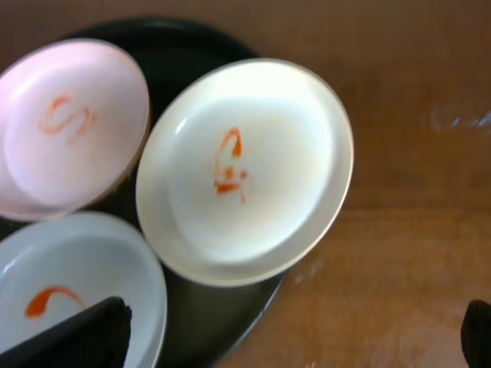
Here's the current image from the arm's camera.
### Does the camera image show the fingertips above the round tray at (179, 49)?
no

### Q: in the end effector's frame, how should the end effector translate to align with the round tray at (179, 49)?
left by 124 mm; up by 52 mm

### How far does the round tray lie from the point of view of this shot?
368 mm

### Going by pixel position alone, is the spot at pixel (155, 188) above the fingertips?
yes

